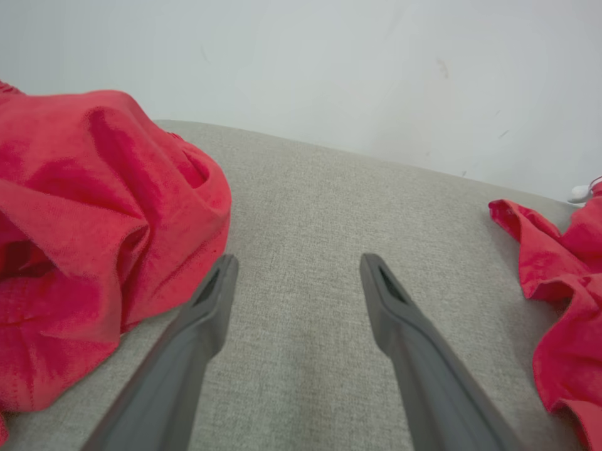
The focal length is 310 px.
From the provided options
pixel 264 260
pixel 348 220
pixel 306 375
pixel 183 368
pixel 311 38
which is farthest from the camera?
pixel 311 38

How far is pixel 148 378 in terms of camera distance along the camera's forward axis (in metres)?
0.061

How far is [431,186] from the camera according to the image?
0.297 m

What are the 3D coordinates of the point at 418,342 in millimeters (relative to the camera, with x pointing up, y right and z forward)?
(-27, 27, 71)

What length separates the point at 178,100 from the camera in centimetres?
55.6

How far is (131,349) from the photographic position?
0.131 m

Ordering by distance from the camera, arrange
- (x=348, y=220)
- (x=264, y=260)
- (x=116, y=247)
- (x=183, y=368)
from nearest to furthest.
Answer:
(x=183, y=368)
(x=116, y=247)
(x=264, y=260)
(x=348, y=220)

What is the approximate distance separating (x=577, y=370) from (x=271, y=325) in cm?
15.0

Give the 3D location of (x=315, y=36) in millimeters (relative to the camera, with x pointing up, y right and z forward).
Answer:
(299, 23, 475)

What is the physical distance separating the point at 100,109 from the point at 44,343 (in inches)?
3.69

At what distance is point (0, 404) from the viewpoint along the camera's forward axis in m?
0.101

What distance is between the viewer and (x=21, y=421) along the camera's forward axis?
0.106 m

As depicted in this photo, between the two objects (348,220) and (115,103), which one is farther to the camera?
(348,220)

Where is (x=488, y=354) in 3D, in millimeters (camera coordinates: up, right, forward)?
(-66, 96, 159)

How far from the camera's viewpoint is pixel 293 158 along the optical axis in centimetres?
29.8

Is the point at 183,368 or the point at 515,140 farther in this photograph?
the point at 515,140

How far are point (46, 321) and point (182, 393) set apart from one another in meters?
0.094

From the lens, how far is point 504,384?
0.149 m

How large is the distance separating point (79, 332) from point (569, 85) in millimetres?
699

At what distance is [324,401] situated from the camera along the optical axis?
134mm

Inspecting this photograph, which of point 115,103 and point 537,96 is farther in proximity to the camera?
point 537,96

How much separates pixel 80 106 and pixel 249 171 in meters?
0.165

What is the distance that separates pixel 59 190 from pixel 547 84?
66.3cm
